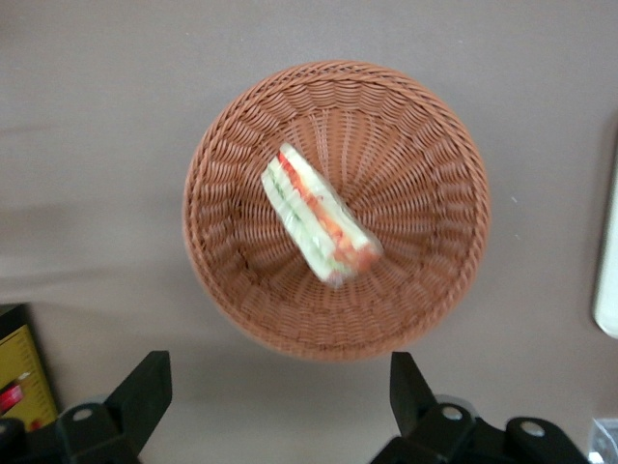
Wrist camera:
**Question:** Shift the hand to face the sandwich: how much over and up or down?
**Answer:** right: 19 mm, up: 45 mm

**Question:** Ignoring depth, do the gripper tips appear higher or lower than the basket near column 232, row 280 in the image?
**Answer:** lower

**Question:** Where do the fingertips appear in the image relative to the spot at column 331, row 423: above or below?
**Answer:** above

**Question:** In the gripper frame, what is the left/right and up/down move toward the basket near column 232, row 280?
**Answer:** left: 71 mm, down: 33 mm

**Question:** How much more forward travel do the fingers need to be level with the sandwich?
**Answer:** about 154 mm

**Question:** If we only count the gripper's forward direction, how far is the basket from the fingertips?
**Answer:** about 234 mm

